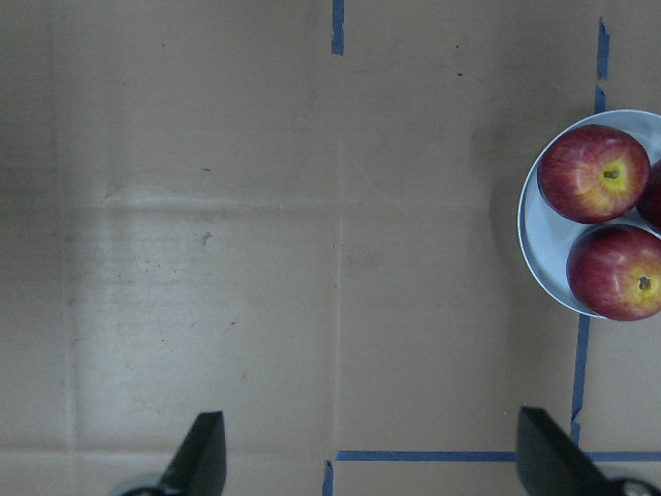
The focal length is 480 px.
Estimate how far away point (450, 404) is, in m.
0.46
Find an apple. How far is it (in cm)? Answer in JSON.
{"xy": [593, 171], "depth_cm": 36.1}
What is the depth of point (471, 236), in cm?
43.9
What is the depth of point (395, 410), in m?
0.46
